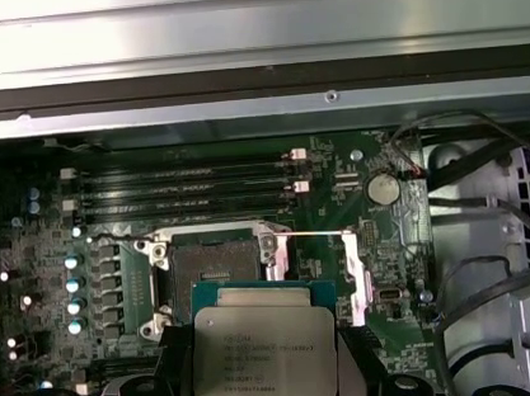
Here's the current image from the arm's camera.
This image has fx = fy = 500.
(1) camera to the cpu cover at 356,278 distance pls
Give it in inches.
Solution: 12.7 in
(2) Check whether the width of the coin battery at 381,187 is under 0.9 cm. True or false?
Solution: False
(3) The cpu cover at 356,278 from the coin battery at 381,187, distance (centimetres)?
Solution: 6.1 cm
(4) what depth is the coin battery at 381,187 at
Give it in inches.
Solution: 12.8 in
